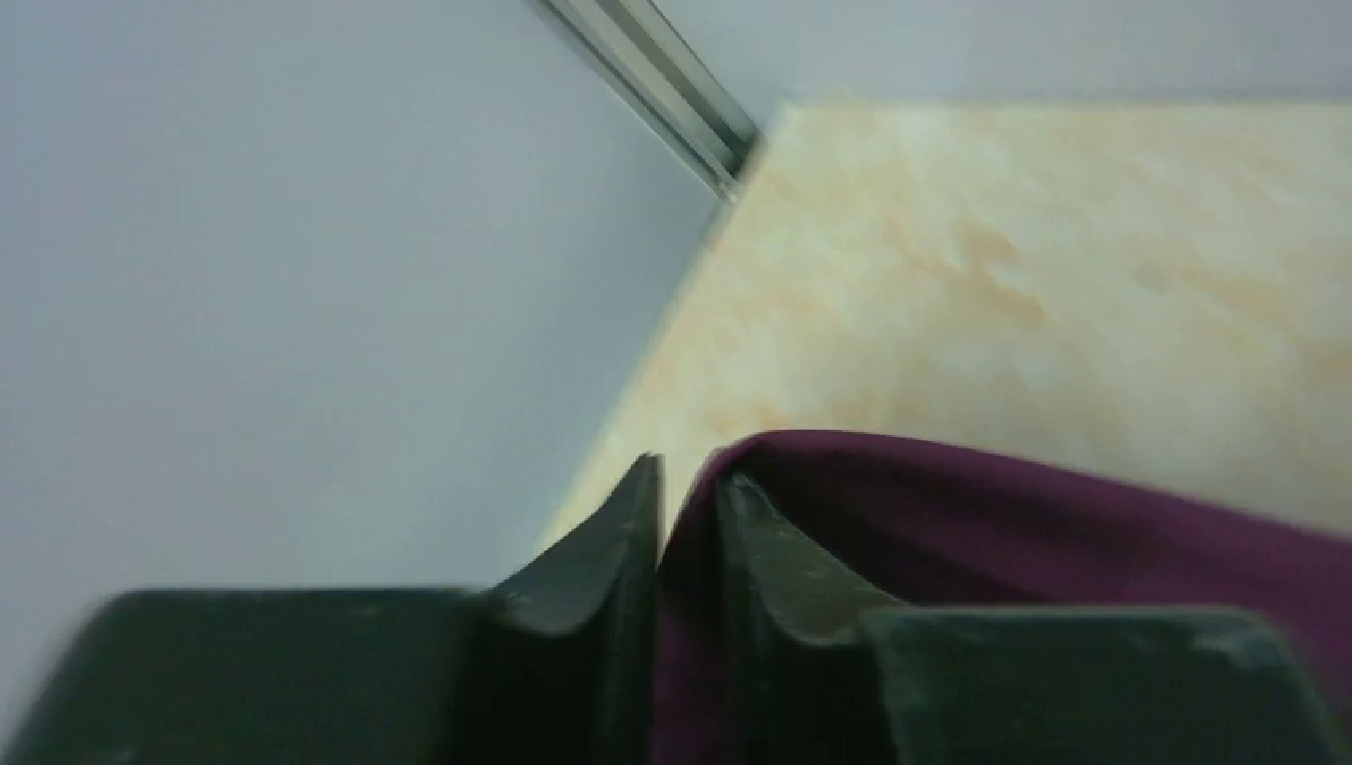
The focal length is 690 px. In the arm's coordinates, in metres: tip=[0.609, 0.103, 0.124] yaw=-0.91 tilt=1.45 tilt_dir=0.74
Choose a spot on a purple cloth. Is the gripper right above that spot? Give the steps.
Purple cloth: pixel (970, 526)
Where the gripper would land: (858, 575)
Offset right in the image ≈ 0.037 m
Offset up in the image ≈ 0.007 m
Image right, in the arm's axes = (cos(yaw), sin(yaw)) = (cos(-0.91), sin(-0.91)) = (0.614, -0.790)
Image up, in the arm's axes = (-sin(yaw), cos(yaw)) = (0.790, 0.614)
Move = offset right · image right + offset up · image up = 0.037 · (0.614, -0.790) + 0.007 · (0.790, 0.614) = (0.028, -0.025) m
Target = tip + move = (0.609, 0.103) + (0.028, -0.025) = (0.637, 0.078) m
Length of the move = √(0.028² + (-0.025)²) = 0.038 m
Lined up (within 0.02 m)? 0.038 ≥ 0.02, so no
